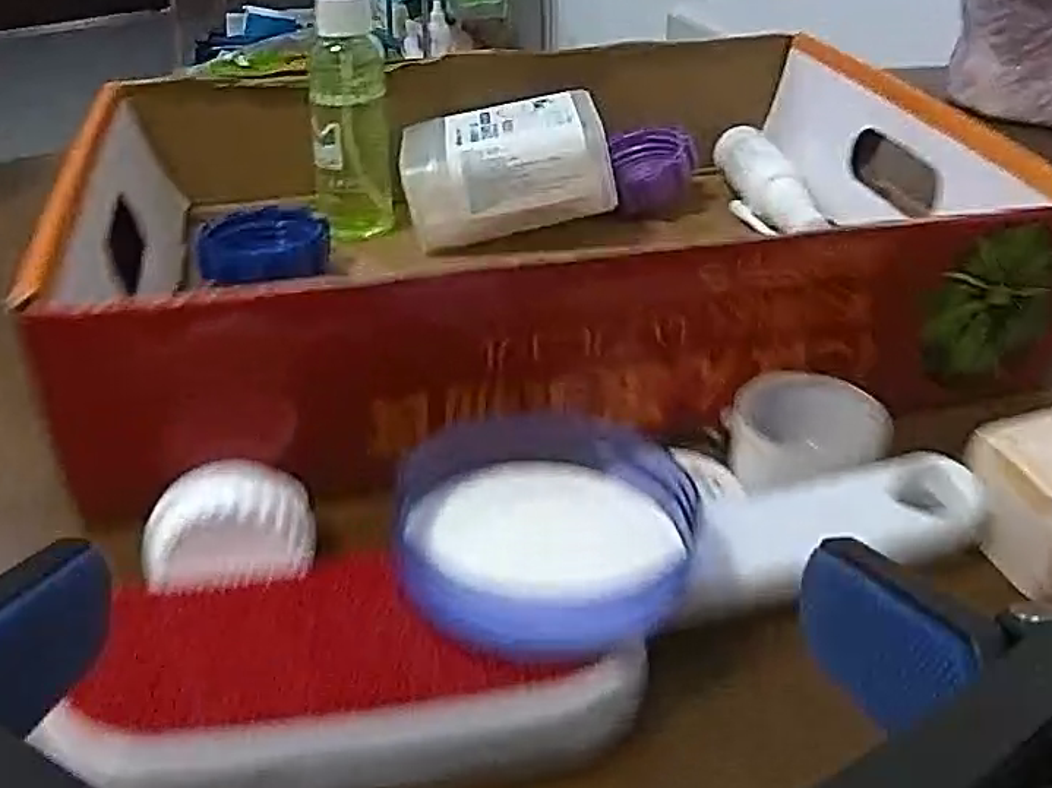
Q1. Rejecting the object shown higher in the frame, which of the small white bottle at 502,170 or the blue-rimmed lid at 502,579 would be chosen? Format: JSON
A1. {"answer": "the blue-rimmed lid"}

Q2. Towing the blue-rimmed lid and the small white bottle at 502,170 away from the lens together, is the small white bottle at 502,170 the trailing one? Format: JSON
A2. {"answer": "no"}

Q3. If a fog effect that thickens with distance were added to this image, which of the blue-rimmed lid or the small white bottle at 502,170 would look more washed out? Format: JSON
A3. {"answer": "the small white bottle"}

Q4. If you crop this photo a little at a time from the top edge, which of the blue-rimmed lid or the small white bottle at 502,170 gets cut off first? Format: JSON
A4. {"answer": "the small white bottle"}

